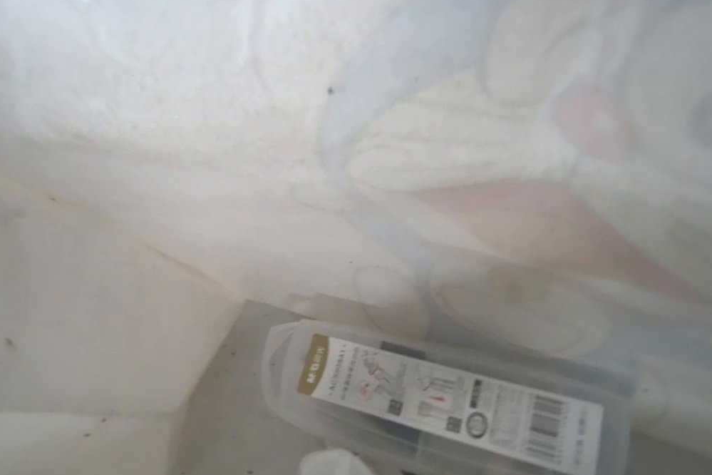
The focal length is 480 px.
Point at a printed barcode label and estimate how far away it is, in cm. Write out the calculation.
Pixel: (538, 426)
Endpoints: (304, 361), (599, 443)
Span in the image = sqrt((599 - 304)^2 + (443 - 361)^2) = 306 px
Actual span: about 11.0 cm
Distance = focal length * actual span / span in the image = 480 * 11.0 / 306 = 17.3 cm
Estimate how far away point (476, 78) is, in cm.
8.5
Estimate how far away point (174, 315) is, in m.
0.201
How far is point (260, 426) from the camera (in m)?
0.252
